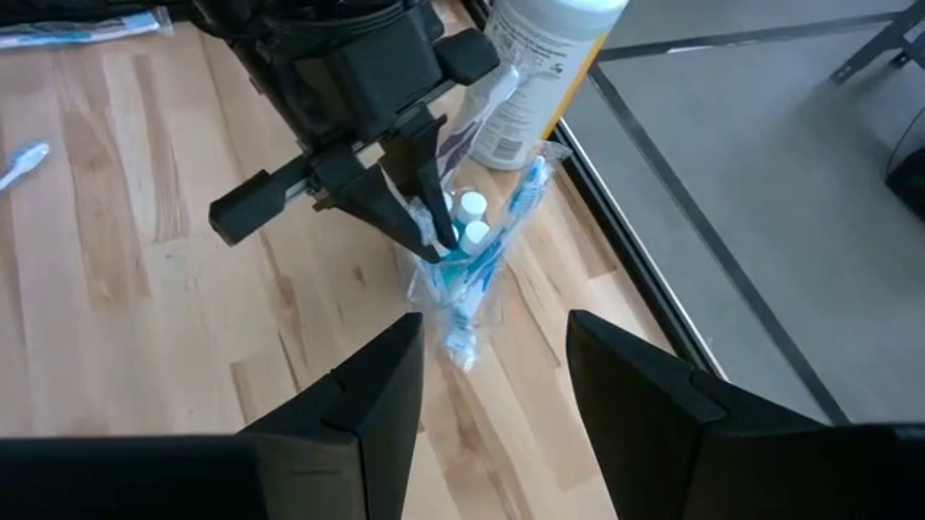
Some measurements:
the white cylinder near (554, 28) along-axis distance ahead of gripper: 32.7 cm.
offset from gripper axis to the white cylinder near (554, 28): Right: 6.5 cm / up: 9.6 cm.
